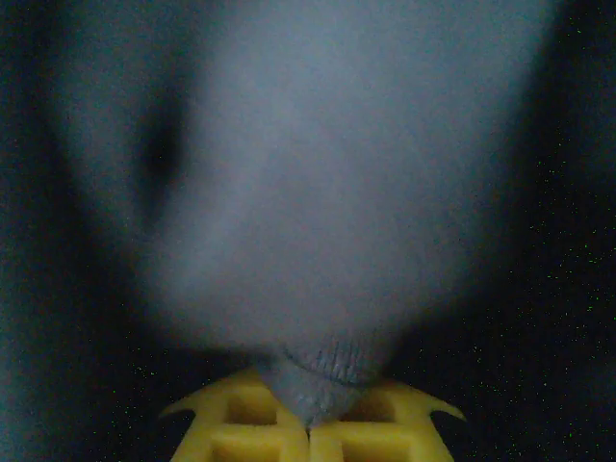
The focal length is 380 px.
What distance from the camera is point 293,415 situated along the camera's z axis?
63 millimetres

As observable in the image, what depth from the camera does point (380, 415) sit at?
72 millimetres

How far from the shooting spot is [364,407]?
0.072 metres

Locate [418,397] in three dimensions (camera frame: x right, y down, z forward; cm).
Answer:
(1.9, 3.1, 6.8)

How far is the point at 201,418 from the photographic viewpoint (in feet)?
0.205

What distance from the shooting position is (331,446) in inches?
2.20

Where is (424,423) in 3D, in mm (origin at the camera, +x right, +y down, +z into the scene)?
(18, 32, 61)

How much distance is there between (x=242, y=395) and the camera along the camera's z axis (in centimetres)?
7.1

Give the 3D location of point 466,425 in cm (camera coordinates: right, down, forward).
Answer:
(2.5, 3.2, 6.0)

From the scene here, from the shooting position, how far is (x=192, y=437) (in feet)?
0.188

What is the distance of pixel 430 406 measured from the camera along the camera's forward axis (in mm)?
65

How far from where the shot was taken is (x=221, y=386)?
0.238 ft
